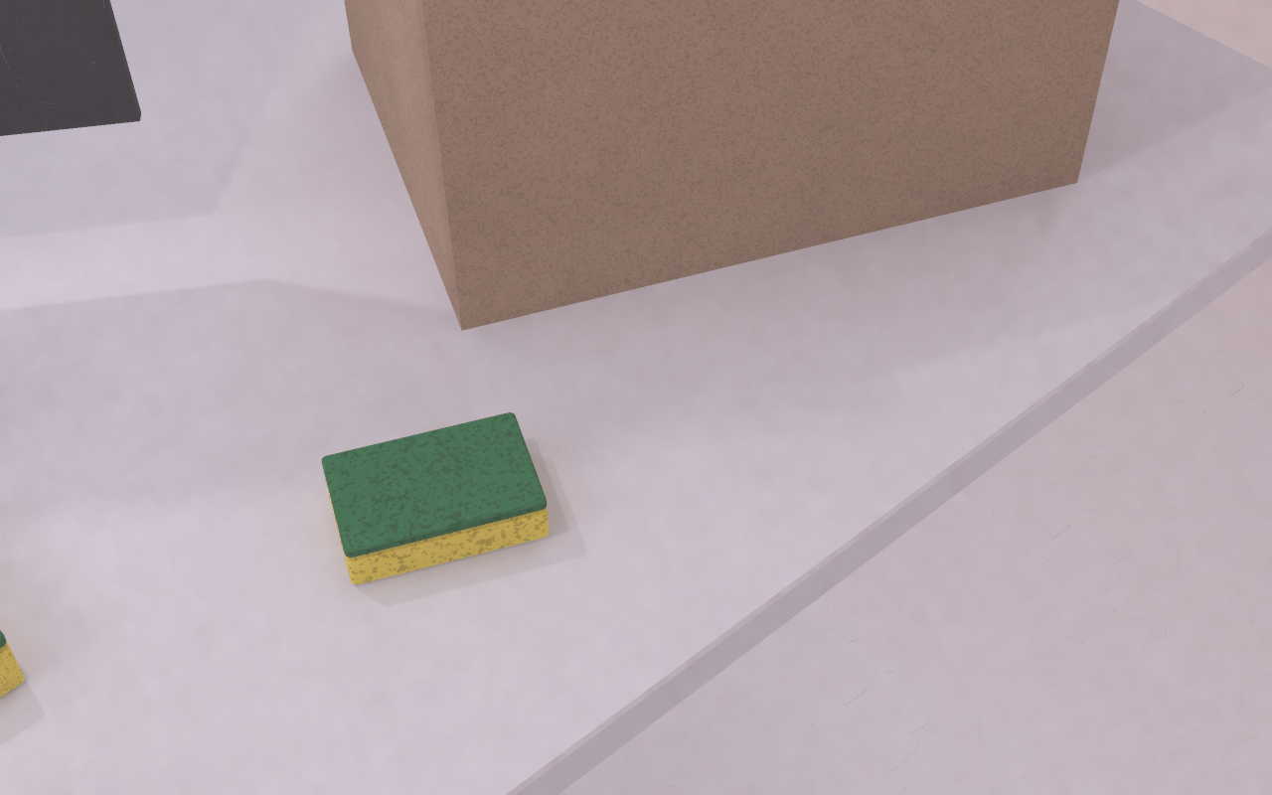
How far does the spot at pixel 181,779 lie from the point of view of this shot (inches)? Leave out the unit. 29.5
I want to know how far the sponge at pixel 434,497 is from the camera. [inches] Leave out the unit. 32.5
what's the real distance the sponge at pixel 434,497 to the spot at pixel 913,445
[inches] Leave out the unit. 10.2
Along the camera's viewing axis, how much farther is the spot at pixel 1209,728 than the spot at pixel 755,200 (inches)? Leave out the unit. 25.3
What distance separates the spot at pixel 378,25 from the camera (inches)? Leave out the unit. 38.5
